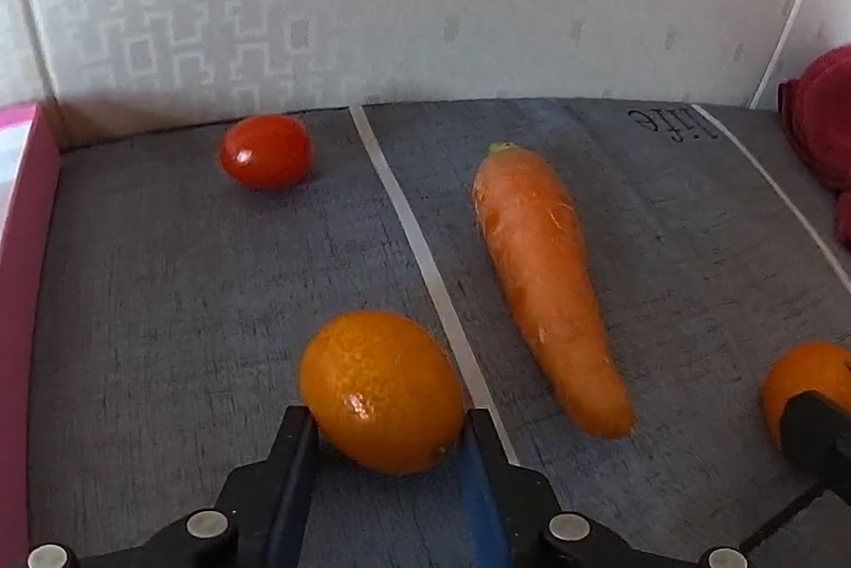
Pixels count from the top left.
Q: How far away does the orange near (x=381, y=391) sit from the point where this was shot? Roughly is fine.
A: 10 cm or so.
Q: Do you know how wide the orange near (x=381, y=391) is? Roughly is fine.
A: I'd say 3 cm.
